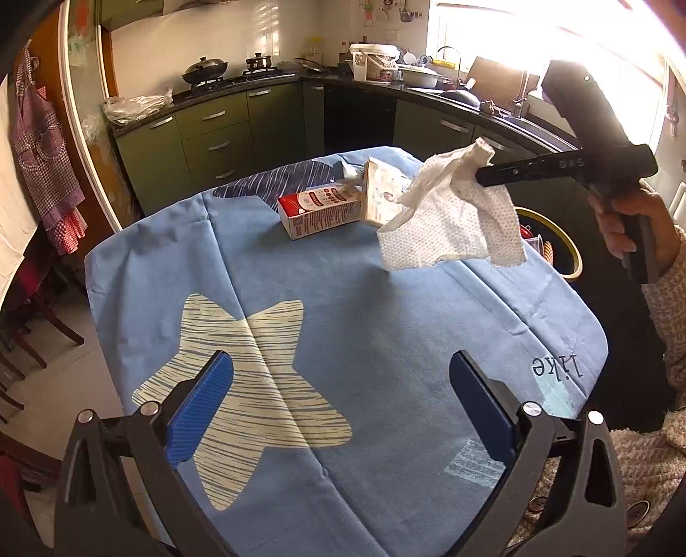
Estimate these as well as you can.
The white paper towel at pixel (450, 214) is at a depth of ten inches.
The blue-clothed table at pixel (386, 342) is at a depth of ten inches.
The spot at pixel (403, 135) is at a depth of forty-one inches.
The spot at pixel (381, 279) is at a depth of twelve inches.
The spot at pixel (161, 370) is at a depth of eight inches.
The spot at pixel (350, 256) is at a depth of thirteen inches.
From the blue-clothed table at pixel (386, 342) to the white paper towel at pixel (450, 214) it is six inches.
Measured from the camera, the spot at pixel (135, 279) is eleven inches away.
